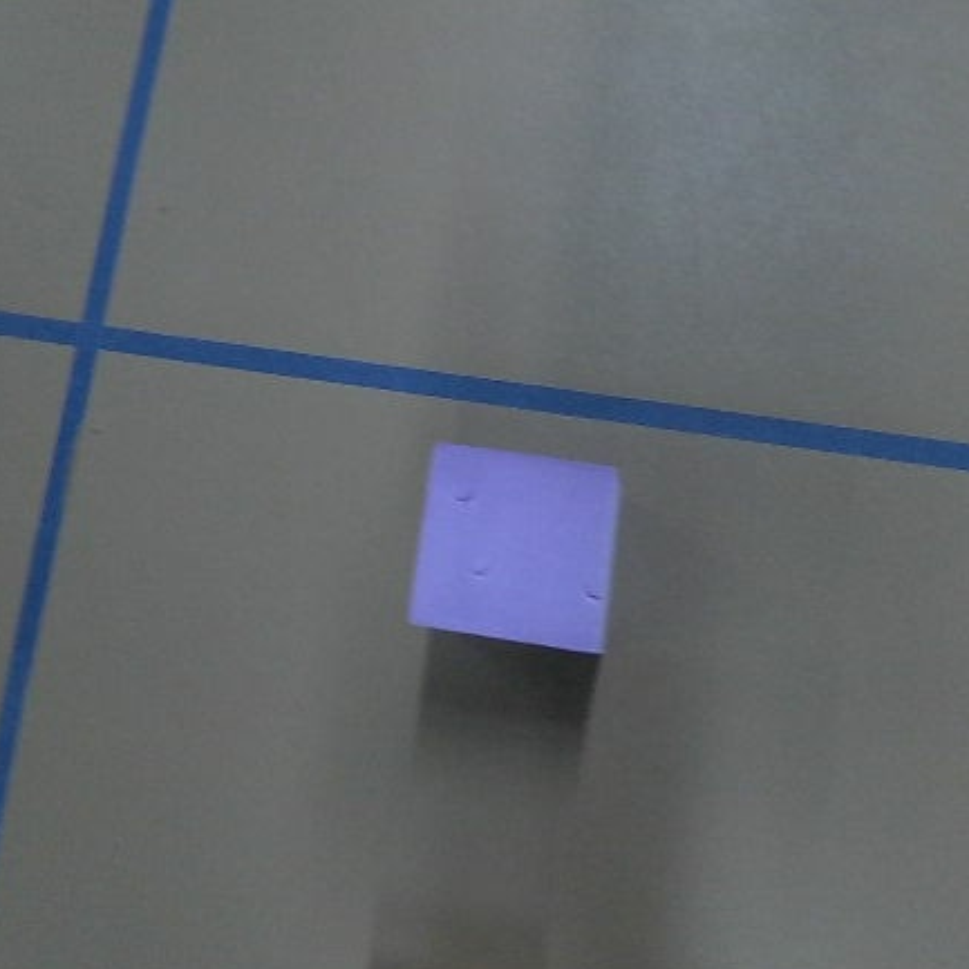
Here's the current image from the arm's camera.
For the purple block located at [515, 535], the width is 6 centimetres.
The camera's distance to the purple block located at [515, 535] comes out to 33 centimetres.
